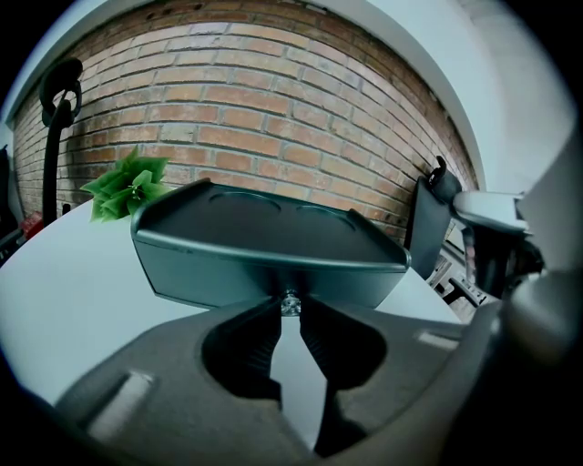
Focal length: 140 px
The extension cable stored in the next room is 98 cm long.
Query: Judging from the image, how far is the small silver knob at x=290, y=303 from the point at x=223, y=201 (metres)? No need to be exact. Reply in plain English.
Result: Roughly 0.12 m in a straight line.
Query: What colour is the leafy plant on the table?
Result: Bright green
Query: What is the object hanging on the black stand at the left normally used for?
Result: Listening to audio
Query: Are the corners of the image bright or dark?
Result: Mostly dark
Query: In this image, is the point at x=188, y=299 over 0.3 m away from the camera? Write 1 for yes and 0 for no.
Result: 0
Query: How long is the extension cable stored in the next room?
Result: 98 cm
